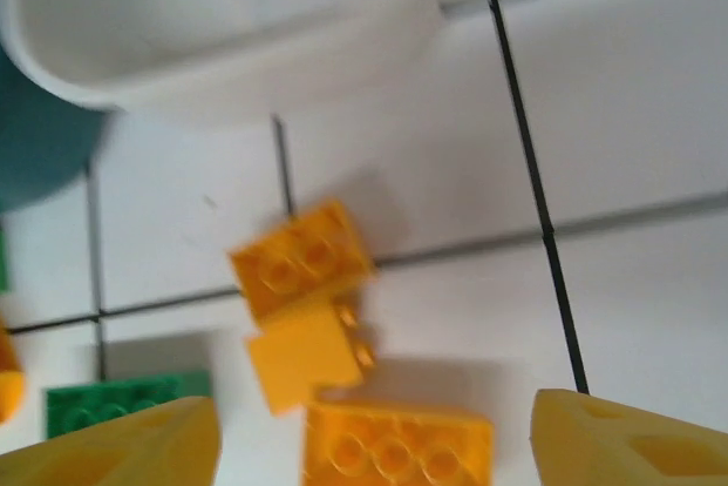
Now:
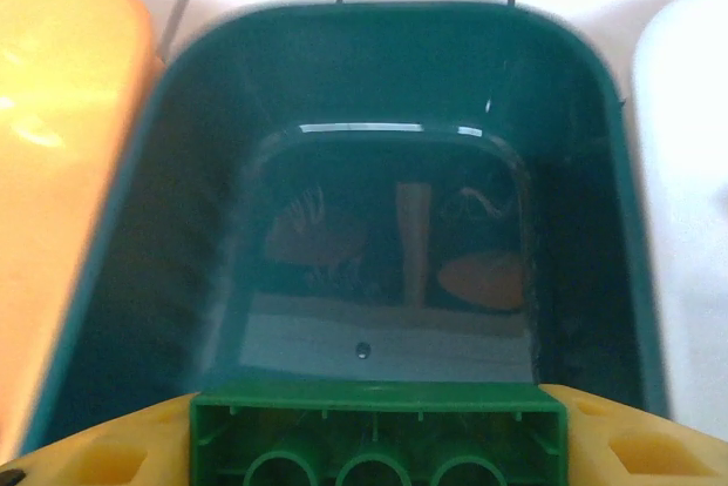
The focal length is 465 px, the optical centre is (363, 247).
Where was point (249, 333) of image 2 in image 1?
out of view
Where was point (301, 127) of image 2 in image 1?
out of view
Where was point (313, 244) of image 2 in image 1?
out of view
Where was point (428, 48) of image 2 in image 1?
out of view
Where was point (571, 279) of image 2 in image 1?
out of view
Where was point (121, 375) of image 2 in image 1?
out of view
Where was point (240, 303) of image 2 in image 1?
out of view
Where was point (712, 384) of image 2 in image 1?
out of view
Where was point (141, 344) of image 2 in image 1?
out of view
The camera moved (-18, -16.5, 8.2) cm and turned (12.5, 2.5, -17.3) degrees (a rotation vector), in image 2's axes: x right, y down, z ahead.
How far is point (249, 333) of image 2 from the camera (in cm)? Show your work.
Same point in image 1: out of view, so can't triangulate
Depth by eye ≈ 19.3 cm
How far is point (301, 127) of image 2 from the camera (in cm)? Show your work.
Same point in image 1: out of view, so can't triangulate
Depth by eye ≈ 22.4 cm
